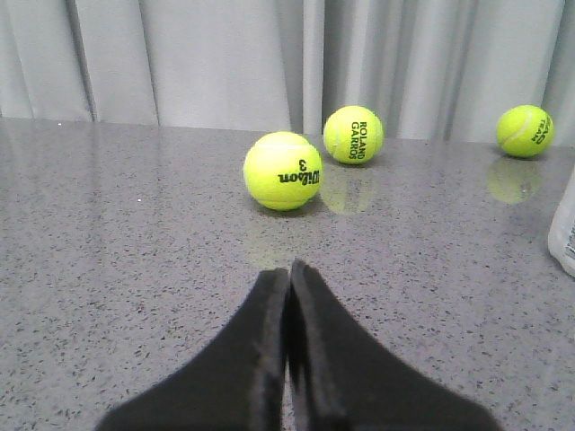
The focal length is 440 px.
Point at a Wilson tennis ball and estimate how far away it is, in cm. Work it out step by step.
Location: (282, 165)
Endpoints: (255, 143), (310, 198)
Span in pixels = √((310 − 255)² + (198 − 143)²) = 78 px
Real span ≈ 6.5 cm
Distance = focal length × real span / span in pixels = 440 × 6.5 / 78 = 36.7 cm
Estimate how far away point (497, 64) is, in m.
0.605
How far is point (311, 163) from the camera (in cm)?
36.2
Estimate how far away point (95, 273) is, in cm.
29.0
